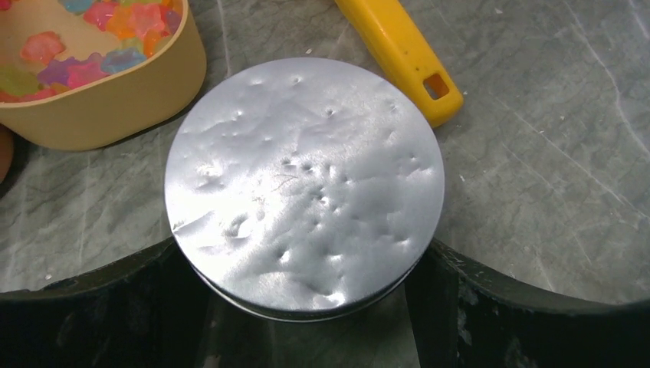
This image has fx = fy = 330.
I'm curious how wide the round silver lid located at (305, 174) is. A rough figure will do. 0.08 metres.
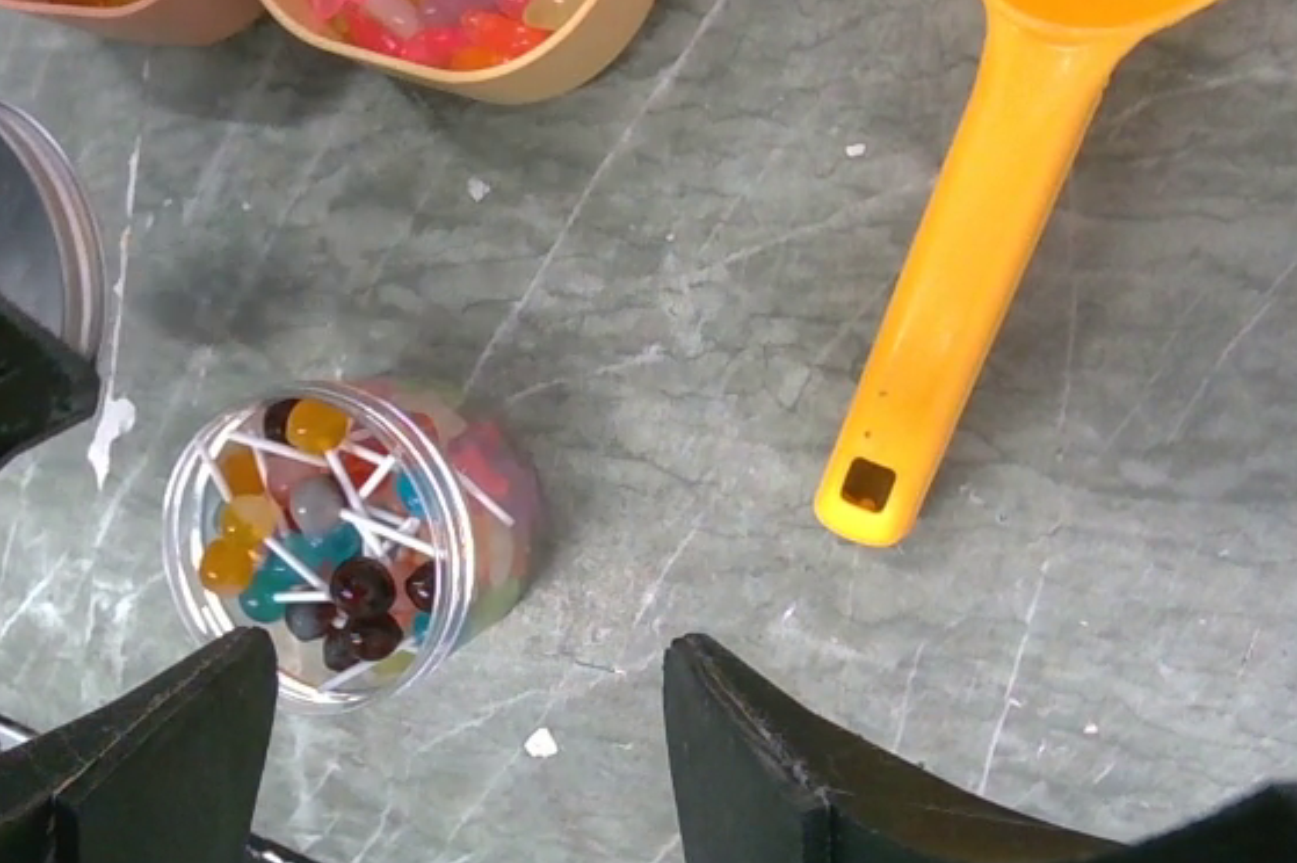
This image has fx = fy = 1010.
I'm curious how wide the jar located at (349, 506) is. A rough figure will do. 0.11 metres.
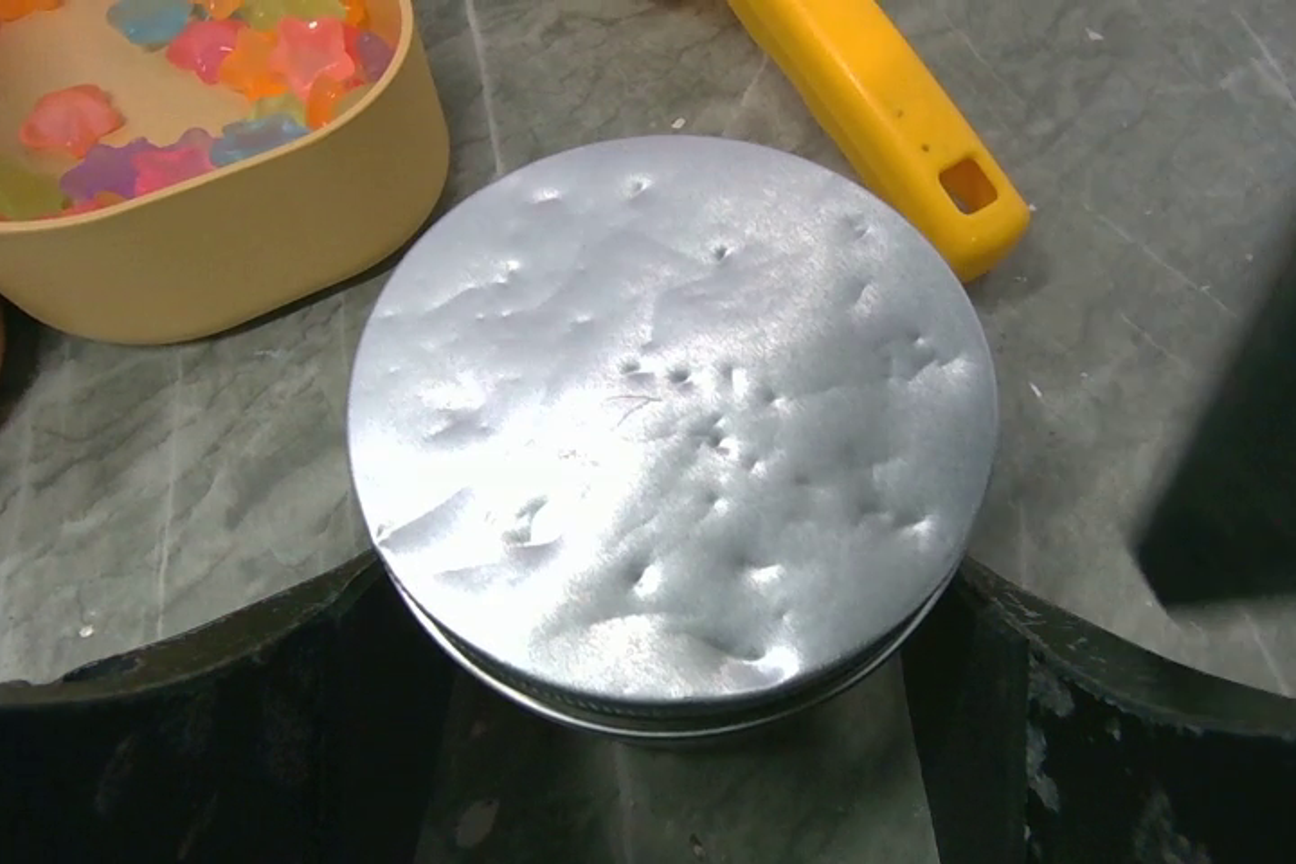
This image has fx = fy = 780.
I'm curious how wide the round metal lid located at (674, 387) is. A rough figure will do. 0.08 metres.
